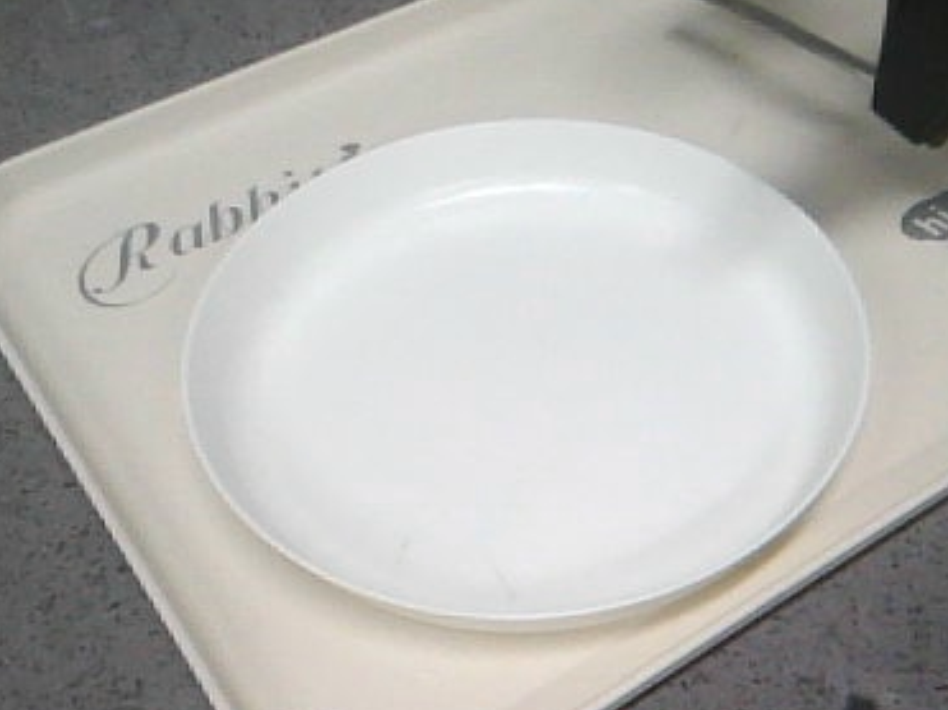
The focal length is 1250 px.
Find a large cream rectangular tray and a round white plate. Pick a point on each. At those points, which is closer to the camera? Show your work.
Large cream rectangular tray: pixel (83, 246), depth ≈ 38.9 cm
Round white plate: pixel (522, 374), depth ≈ 35.3 cm
Compare the depths: 35.3 < 38.9
Closer: round white plate
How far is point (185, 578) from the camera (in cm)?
31.6
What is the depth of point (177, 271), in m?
0.382
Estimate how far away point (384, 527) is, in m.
0.323
